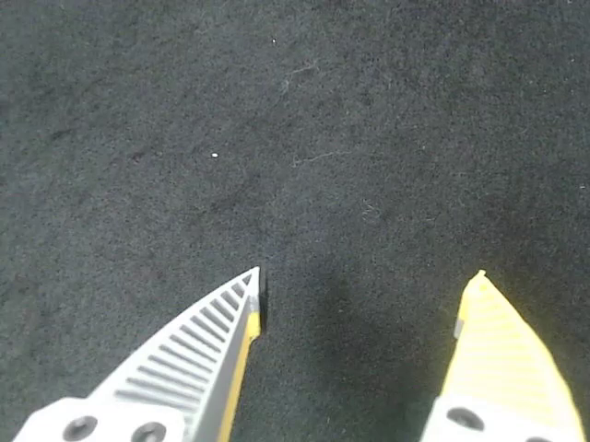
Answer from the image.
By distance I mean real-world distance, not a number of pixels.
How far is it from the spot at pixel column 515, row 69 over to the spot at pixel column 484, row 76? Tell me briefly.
They're about 14 millimetres apart.
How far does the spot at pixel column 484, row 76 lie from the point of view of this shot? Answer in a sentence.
The camera is 176 millimetres from the spot at pixel column 484, row 76.
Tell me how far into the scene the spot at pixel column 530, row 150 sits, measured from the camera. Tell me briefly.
Estimated at 174 millimetres.
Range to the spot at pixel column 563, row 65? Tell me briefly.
Somewhere near 179 millimetres.
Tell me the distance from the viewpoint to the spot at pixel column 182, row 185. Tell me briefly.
The depth is 164 millimetres.
